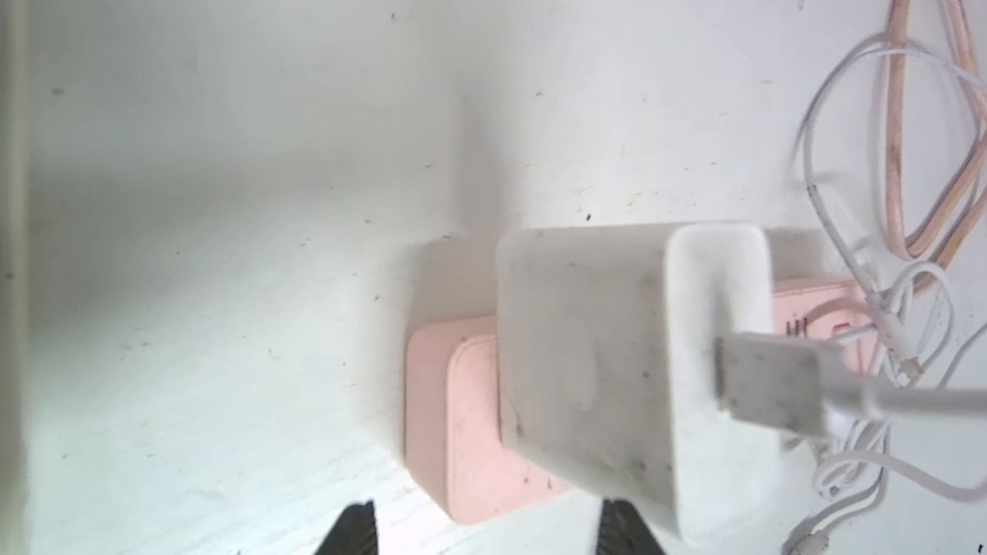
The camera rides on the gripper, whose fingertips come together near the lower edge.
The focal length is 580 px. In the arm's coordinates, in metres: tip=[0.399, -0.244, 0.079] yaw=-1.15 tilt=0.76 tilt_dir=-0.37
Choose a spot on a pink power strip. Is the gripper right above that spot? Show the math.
Pink power strip: pixel (444, 419)
Going straight down, the gripper lands at: (343, 416)
Error right in the image ≈ 0.016 m
Error up in the image ≈ 0.004 m
Image right, in the arm's axes = (cos(yaw), sin(yaw)) = (cos(-1.15), sin(-1.15)) = (0.408, -0.913)
Image up, in the arm's axes = (-sin(yaw), cos(yaw)) = (0.913, 0.408)
Move = error right · image right + error up · image up = 0.016 · (0.408, -0.913) + 0.004 · (0.913, 0.408) = (0.010, -0.013) m
New position = tip + move = (0.399, -0.244) + (0.010, -0.013) = (0.409, -0.257) m
Length of the move = √(0.010² + (-0.013)²) = 0.016 m
Lined up (within 0.02 m)? 0.016 < 0.02, so yes
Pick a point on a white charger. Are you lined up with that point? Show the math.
White charger: pixel (606, 375)
Going straight down, the gripper lands at: (343, 416)
Error right in the image ≈ 0.027 m
Error up in the image ≈ 0.021 m
Image right, in the arm's axes = (cos(yaw), sin(yaw)) = (cos(-1.15), sin(-1.15)) = (0.408, -0.913)
Image up, in the arm's axes = (-sin(yaw), cos(yaw)) = (0.913, 0.408)
Move = error right · image right + error up · image up = 0.027 · (0.408, -0.913) + 0.021 · (0.913, 0.408) = (0.030, -0.016) m
New position = tip + move = (0.399, -0.244) + (0.030, -0.016) = (0.429, -0.260) m
Length of the move = √(0.030² + (-0.016)²) = 0.034 m
Lined up (within 0.02 m)? 0.034 ≥ 0.02, so no
